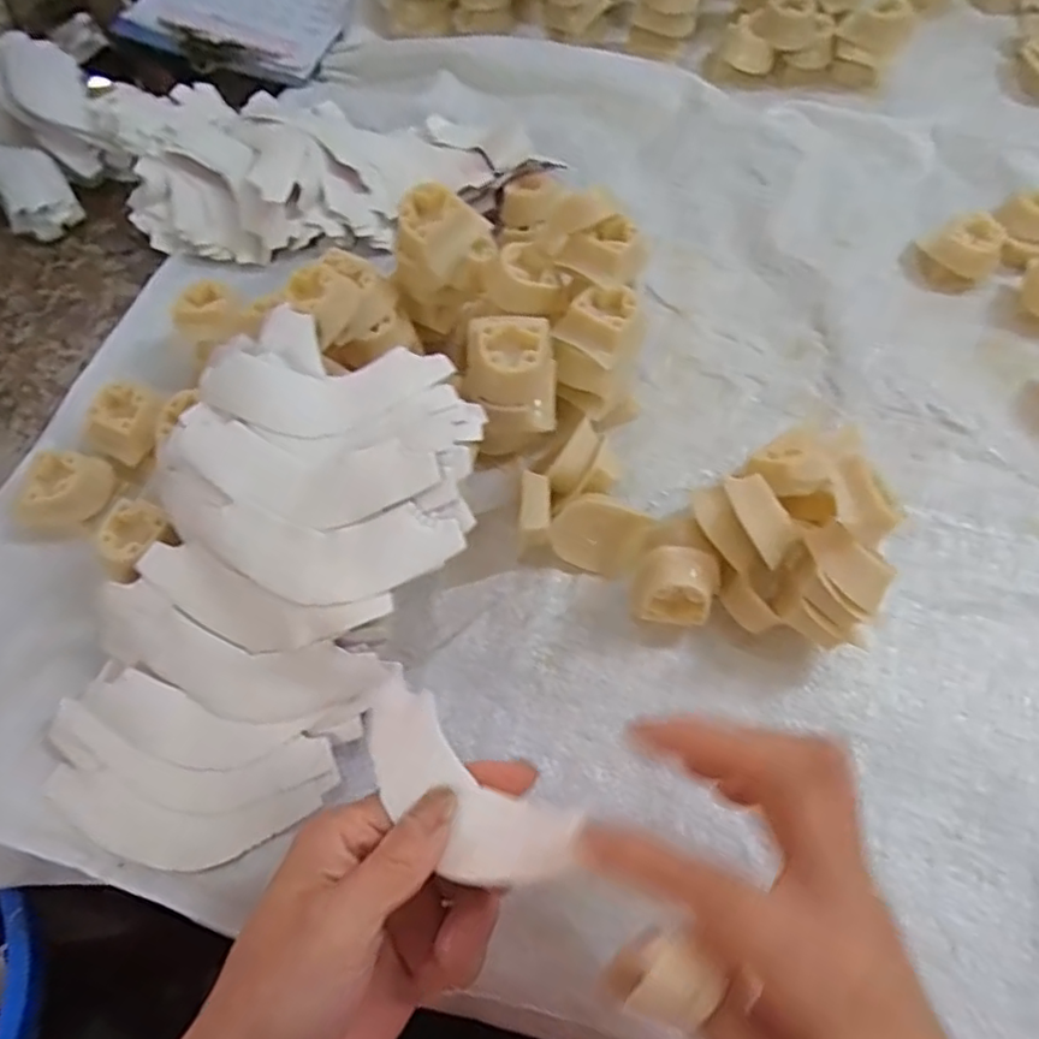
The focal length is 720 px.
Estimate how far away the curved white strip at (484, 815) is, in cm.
25.1
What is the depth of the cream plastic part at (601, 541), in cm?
36.0
